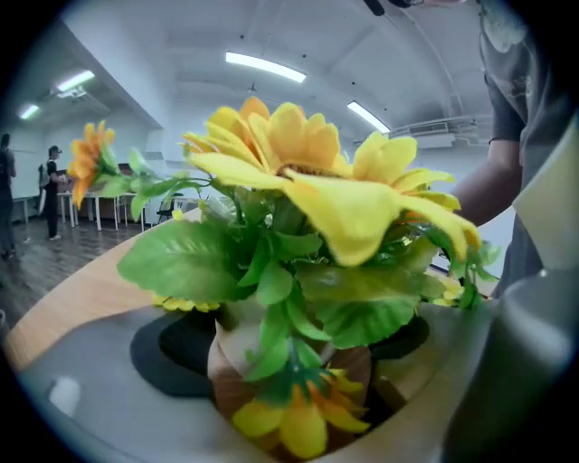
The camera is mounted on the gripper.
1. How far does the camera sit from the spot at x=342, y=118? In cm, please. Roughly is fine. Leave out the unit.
281
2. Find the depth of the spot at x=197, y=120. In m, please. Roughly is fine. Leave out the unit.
2.13
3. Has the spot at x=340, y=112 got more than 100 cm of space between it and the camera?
Yes.
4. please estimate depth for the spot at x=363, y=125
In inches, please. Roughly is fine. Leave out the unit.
114
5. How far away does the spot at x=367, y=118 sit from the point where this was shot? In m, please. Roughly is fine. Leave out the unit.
2.04
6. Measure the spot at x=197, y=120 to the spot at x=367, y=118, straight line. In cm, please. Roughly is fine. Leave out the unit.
351
